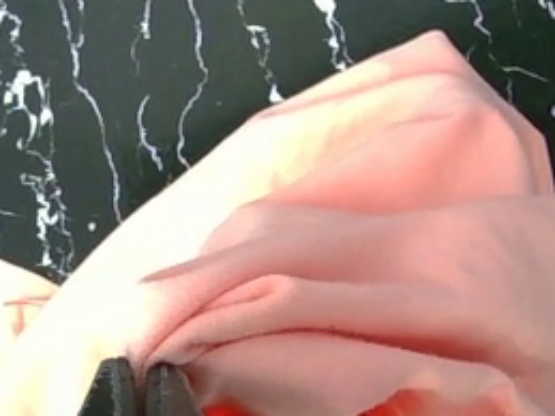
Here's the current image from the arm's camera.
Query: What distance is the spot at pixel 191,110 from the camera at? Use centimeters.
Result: Around 42.0 centimeters
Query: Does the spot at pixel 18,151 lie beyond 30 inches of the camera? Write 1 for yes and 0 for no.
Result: 0
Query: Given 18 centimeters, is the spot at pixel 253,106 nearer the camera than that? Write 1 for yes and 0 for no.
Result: 0
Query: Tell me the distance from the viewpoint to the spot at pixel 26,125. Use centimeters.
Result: Around 47.4 centimeters
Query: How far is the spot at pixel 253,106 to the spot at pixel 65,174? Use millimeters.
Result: Around 120 millimeters
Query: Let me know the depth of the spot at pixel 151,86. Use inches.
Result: Around 17.1 inches
